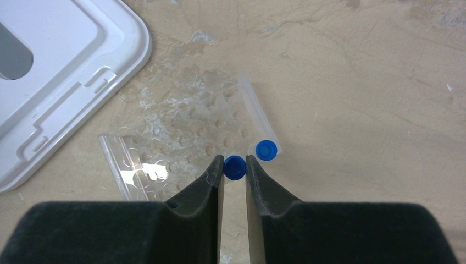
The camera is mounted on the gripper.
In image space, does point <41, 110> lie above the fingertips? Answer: Yes
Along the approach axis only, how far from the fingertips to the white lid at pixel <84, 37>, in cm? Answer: 12.6 cm
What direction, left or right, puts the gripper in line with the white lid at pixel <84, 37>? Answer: Left
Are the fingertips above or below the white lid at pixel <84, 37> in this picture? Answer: Below
